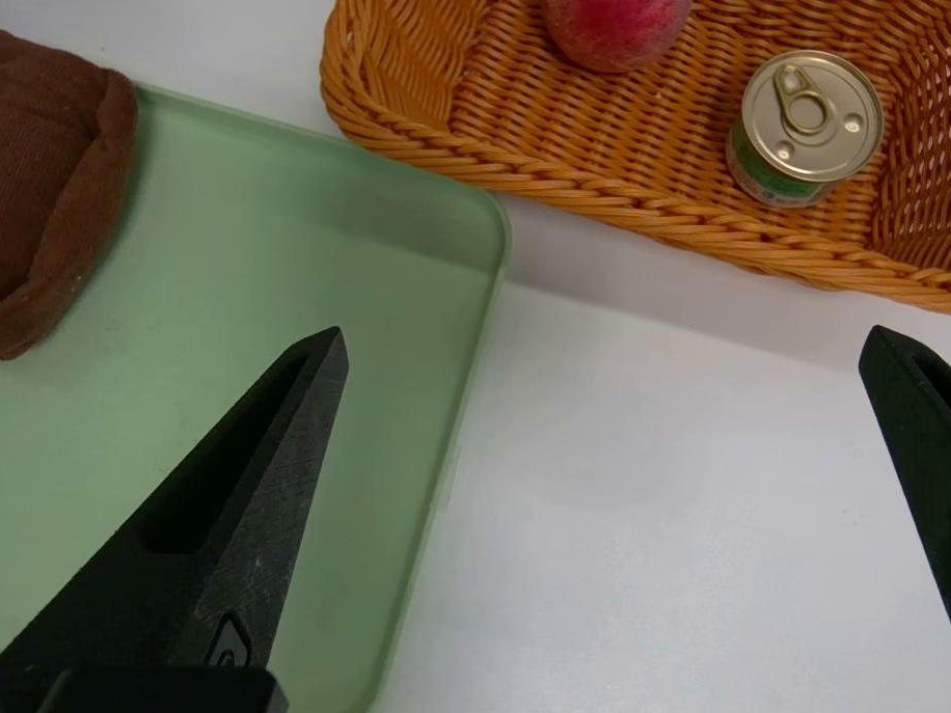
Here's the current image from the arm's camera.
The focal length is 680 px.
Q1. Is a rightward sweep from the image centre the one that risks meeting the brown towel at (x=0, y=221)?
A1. no

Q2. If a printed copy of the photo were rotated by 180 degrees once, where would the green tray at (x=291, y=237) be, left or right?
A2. right

